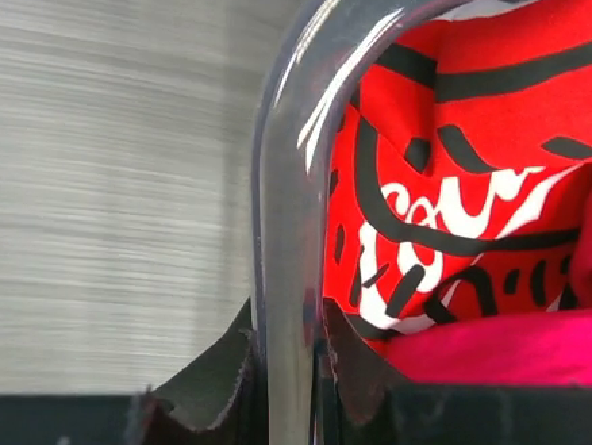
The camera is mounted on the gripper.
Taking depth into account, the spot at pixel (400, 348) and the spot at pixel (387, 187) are 67 mm apart.
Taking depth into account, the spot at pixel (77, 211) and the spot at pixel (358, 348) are 133 mm apart.
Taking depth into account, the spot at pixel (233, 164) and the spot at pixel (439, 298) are 97 mm apart.
